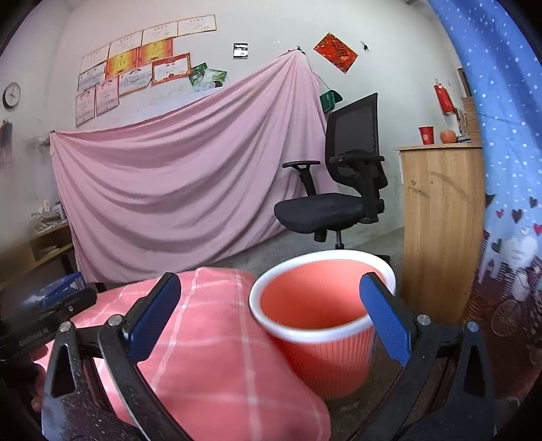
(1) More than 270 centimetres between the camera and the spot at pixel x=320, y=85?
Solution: No.
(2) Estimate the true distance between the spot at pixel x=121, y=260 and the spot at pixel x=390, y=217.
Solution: About 203.5 centimetres.
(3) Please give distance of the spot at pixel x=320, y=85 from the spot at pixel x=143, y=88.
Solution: About 118.8 centimetres.
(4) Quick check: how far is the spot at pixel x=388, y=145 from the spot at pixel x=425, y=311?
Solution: About 133.5 centimetres.
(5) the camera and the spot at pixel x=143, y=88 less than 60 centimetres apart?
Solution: No.
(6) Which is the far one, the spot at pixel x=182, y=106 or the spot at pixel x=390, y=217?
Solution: The spot at pixel x=390, y=217.
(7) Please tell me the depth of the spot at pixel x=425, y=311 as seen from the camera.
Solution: About 64.1 centimetres.
